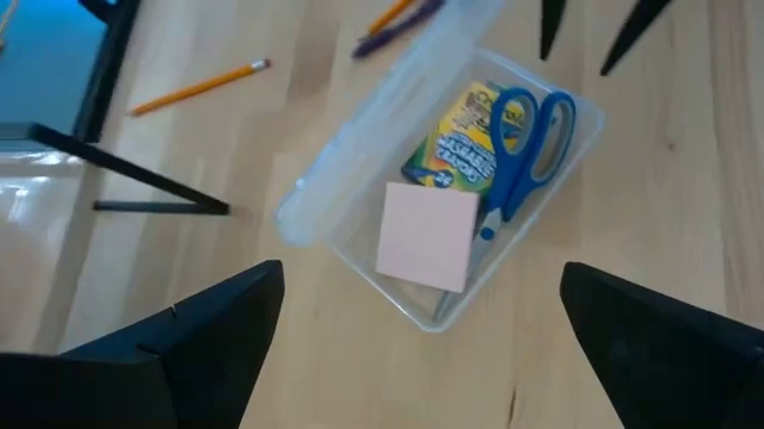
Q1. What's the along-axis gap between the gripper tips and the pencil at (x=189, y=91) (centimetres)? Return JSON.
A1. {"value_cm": 36.3}

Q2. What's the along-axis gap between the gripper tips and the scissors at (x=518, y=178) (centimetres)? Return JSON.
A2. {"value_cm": 19.2}

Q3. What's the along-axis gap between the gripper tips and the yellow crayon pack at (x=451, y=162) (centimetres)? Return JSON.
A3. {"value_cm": 21.0}

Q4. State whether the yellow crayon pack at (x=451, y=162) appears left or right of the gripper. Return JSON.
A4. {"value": "right"}

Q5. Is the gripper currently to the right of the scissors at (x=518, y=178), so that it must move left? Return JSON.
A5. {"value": false}

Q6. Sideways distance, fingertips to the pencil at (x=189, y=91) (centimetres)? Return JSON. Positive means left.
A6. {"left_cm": 23.5}

